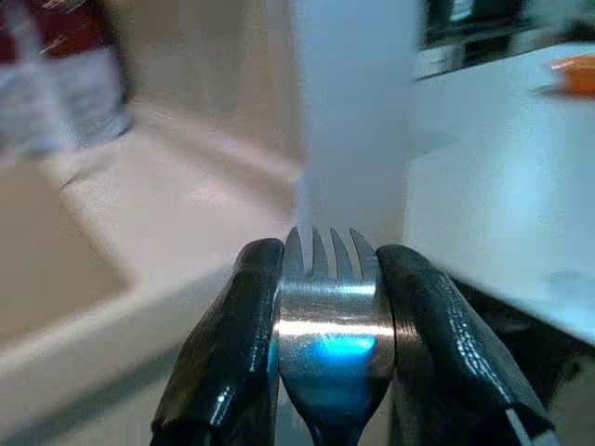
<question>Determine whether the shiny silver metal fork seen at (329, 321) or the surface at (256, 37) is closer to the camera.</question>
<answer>Pretty sure it's the shiny silver metal fork seen at (329, 321).</answer>
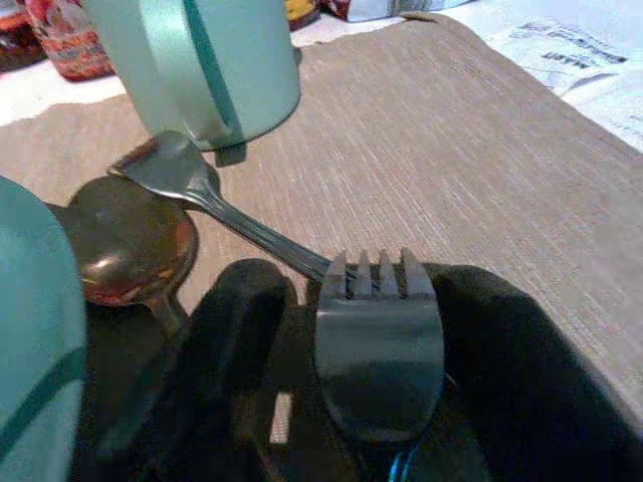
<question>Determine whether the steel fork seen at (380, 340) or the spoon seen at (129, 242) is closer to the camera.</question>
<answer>Pretty sure it's the steel fork.</answer>
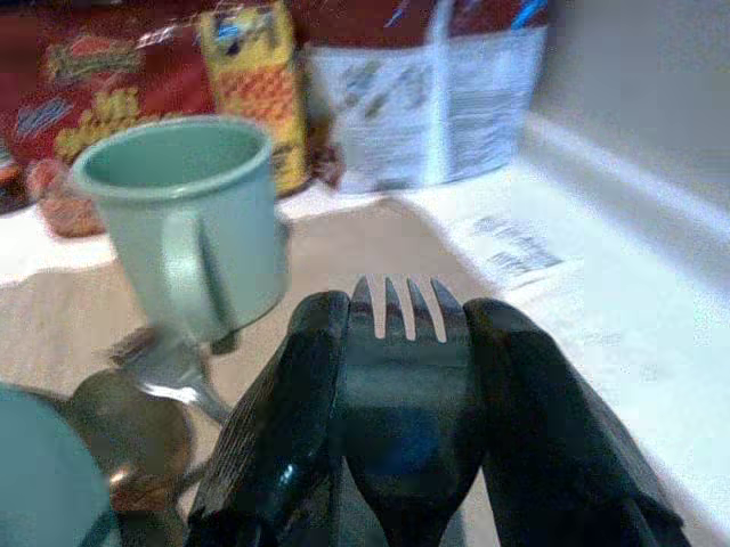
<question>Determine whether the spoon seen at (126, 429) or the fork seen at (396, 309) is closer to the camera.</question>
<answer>Pretty sure it's the fork.</answer>
